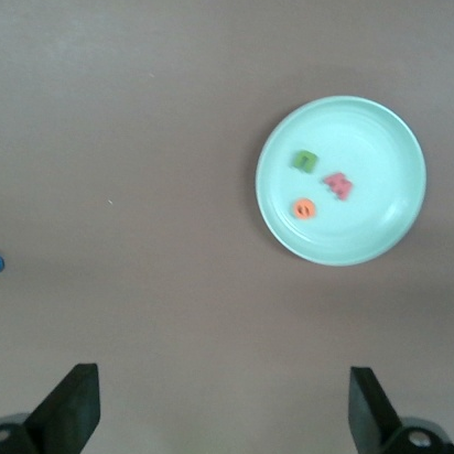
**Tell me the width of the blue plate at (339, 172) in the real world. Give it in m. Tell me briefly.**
Width-wise, the blue plate at (339, 172) comes in at 0.197 m.

